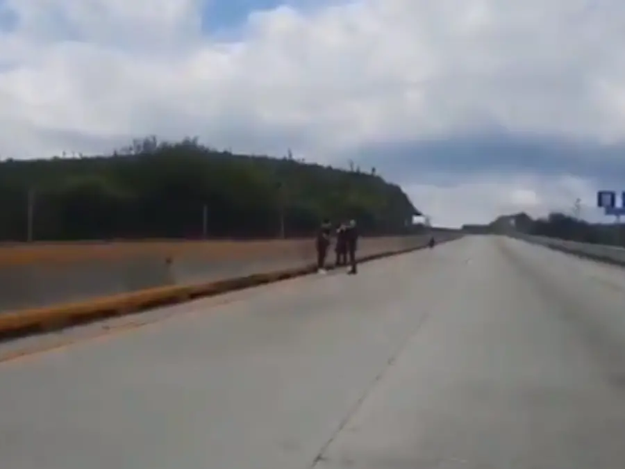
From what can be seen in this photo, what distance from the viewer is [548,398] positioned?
1224 centimetres

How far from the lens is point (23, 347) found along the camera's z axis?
15447 millimetres

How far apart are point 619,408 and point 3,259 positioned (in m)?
8.31

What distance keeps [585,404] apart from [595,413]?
1.88 ft

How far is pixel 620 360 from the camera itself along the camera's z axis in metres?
16.0

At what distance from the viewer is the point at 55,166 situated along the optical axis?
4837 cm

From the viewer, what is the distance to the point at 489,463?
8.81 meters

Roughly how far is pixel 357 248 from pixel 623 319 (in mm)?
31694

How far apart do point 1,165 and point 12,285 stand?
1347 cm

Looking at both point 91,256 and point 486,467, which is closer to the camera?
point 486,467

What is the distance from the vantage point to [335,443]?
9441 mm

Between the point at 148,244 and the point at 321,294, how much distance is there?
21.9 feet

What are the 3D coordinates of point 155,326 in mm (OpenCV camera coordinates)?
(-2279, 1344, 19049)

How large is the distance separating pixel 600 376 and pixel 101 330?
7.18 meters

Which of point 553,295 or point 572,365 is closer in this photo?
point 572,365

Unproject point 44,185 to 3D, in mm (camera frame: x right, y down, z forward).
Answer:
(-6828, -1258, 33347)

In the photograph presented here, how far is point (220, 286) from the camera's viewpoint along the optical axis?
28.8 m

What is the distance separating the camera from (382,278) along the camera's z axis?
3972 cm

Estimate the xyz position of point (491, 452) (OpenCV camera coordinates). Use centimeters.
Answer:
(126, 153, 924)

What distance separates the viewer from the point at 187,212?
37.4 meters

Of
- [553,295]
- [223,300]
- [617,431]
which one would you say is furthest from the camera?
[553,295]

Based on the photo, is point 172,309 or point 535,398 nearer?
point 535,398

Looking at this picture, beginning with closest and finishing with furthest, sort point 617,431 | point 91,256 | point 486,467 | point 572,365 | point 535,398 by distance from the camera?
point 486,467 < point 617,431 < point 535,398 < point 572,365 < point 91,256
